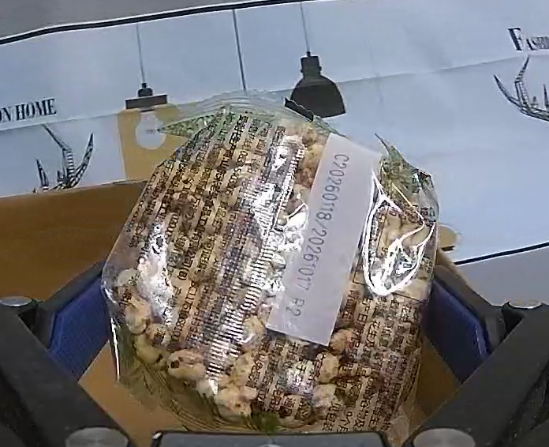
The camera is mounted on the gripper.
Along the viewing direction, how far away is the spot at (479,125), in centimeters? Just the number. 58.7
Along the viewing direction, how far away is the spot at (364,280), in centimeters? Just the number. 11.8
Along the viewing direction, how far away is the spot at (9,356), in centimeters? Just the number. 7.7
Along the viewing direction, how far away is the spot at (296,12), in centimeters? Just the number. 56.7
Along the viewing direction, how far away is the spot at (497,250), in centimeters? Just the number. 50.7
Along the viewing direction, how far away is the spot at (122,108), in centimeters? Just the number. 55.7
